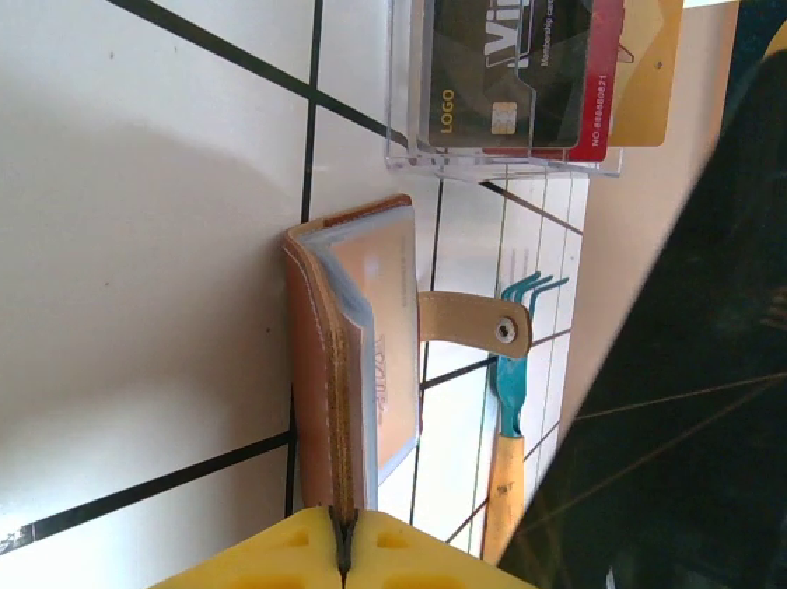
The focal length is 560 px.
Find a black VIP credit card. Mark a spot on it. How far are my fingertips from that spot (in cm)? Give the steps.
Where the fingertips would meet: pixel (344, 540), depth ~ 9.4 cm
Black VIP credit card: pixel (504, 66), depth ~ 19.7 cm
Forward = object depth - fingertip depth = 19.7 - 9.4 = 10.3 cm
Right of the fingertips ~ 5.9 cm
Down from the fingertips ~ -13.2 cm
Straight-line distance = sqrt(forward**2 + right**2 + down**2) = sqrt(10.3**2 + 5.9**2 + (-13.2)**2) = 17.8 cm
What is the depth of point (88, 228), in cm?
10.4
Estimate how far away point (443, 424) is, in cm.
28.2
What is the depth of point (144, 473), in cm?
12.2
